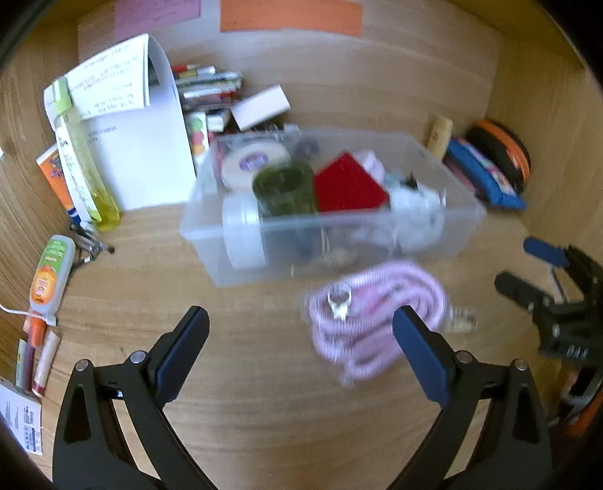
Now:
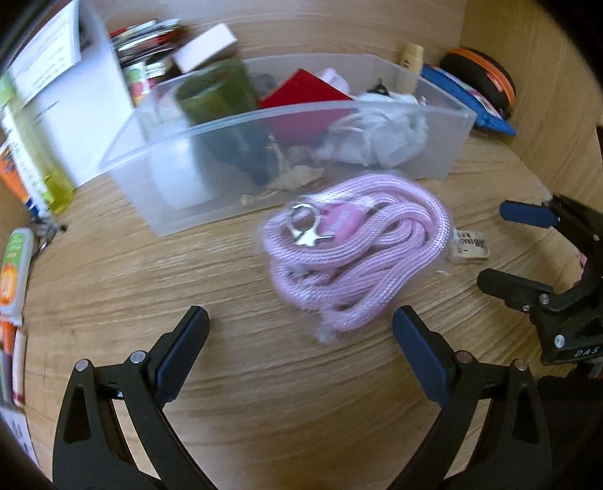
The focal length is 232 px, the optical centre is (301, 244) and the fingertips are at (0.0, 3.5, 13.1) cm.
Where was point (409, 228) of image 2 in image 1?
[415, 306]
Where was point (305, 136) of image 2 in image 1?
[346, 224]
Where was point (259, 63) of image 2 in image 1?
[309, 136]
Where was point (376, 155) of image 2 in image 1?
[400, 244]
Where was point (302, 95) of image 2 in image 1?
[345, 180]
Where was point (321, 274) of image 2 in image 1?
[348, 338]
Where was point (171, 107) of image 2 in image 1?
[234, 174]
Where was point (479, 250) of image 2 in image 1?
[468, 325]
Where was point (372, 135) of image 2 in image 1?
[399, 229]
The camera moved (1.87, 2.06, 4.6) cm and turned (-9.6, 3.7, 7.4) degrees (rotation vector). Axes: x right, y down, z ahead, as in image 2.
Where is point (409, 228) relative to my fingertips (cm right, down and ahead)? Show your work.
Match in image 1: (415, 306)
Lens distortion: too large to triangulate
Depth by eye: about 13.5 cm
Right of the camera: about 6.8 cm
Down from the camera: about -1.0 cm
Offset = (right, down, depth) - fingertips = (6.8, -1.0, 13.5) - (0.0, 3.5, 13.1) = (6.8, -4.5, 0.4) cm
Would the fingertips close on that exact spot? no
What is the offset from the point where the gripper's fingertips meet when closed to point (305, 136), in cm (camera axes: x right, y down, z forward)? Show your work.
Match in image 1: (346, 224)
Lens distortion: too large to triangulate
Depth by eye: about 11.7 cm
Right of the camera: about 0.2 cm
Down from the camera: about -5.9 cm
Offset = (right, down, depth) - fingertips = (0.2, -5.9, 11.7) - (0.0, 3.5, 13.1) = (0.2, -9.4, -1.4) cm
Would the fingertips close on that exact spot? no
